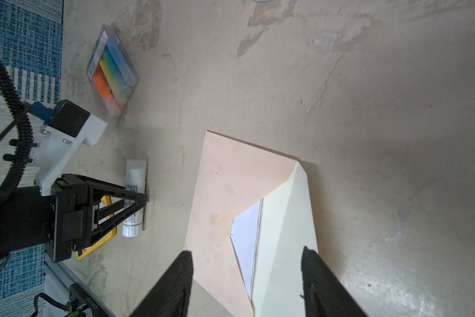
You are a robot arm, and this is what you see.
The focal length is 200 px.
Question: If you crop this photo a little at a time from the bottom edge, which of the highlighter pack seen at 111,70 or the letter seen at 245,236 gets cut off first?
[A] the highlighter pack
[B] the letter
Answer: B

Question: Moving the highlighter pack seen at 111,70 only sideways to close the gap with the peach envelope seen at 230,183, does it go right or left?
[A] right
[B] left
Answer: A

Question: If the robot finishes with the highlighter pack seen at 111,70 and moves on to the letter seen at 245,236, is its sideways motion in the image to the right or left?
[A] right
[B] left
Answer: A

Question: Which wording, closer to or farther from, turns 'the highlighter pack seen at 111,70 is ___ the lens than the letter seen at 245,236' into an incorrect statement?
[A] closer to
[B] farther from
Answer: A

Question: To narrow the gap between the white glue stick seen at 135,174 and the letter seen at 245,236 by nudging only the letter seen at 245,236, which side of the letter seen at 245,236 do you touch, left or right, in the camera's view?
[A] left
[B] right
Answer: B

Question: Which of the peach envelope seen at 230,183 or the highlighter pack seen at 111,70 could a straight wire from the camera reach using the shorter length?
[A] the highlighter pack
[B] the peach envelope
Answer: B

